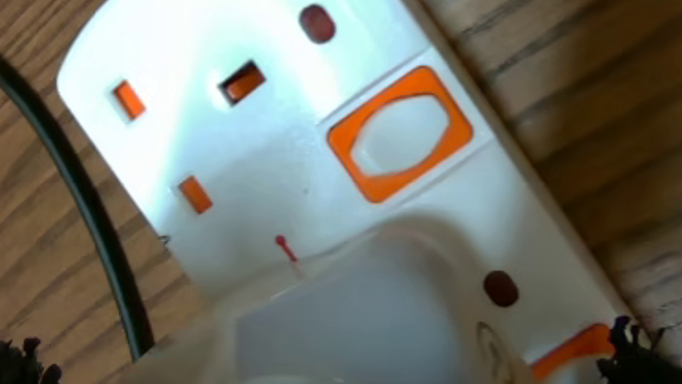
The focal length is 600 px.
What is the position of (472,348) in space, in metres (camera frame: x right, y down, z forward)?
(0.017, 0.020, 0.079)

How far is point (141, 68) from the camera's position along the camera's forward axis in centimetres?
10.8

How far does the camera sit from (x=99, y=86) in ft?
0.367

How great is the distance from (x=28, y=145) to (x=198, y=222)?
7.0 cm

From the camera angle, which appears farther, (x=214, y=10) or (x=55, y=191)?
(x=55, y=191)

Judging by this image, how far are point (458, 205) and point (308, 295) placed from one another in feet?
0.106

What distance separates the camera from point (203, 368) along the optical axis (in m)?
0.087

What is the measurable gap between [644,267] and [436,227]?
1.91 inches

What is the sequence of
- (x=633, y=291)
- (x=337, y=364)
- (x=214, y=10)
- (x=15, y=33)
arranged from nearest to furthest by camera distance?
(x=337, y=364), (x=214, y=10), (x=633, y=291), (x=15, y=33)

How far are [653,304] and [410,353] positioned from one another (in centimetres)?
7.0

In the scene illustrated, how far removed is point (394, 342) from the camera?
0.254ft

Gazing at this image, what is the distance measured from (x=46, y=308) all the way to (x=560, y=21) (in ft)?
0.504

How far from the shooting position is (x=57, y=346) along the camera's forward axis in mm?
173

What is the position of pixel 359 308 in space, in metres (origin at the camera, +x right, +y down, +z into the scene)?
(0.002, 0.015, 0.080)

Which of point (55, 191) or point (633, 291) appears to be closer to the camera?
point (633, 291)

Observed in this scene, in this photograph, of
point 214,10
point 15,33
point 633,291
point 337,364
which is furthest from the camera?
point 15,33

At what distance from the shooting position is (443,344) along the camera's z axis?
0.077 metres

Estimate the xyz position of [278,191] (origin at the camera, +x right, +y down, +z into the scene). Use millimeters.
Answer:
(-11, 0, 107)

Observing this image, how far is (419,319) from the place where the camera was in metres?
0.078

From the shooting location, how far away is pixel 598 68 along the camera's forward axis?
0.111 meters

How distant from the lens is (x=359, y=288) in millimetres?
82

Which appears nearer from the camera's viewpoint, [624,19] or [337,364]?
[337,364]
